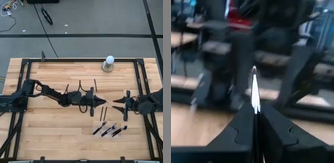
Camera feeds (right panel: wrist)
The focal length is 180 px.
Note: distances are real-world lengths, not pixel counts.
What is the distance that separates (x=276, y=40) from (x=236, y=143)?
0.567 ft

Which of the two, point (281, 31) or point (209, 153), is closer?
point (209, 153)

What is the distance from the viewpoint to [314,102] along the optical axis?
57.6 centimetres

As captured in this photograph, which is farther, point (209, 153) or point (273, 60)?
point (273, 60)

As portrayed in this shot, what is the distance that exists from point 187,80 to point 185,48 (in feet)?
4.641

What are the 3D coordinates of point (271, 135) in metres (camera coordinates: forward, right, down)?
(0.078, 0.008, 0.023)

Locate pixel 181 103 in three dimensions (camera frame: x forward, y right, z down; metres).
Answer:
(0.407, -0.166, 0.052)

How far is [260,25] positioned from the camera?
216mm

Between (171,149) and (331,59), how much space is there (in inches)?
8.37

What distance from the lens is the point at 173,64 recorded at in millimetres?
1854

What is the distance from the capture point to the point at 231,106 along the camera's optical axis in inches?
16.21

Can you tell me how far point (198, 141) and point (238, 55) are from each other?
0.599 ft

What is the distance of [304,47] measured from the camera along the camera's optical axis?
196 mm

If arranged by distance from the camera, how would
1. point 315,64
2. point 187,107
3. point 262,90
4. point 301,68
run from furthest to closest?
point 262,90
point 187,107
point 315,64
point 301,68

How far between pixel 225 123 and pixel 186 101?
11.0 centimetres

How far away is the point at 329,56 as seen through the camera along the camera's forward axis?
0.703 feet

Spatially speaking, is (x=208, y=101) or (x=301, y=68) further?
(x=208, y=101)

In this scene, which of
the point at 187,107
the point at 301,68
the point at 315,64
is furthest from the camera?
the point at 187,107

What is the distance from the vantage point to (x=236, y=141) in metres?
0.062

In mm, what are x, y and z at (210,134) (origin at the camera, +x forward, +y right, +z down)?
(330, -78, 99)

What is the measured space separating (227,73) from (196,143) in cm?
16.6

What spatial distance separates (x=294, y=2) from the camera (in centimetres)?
20.0

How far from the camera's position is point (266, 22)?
21.4 centimetres
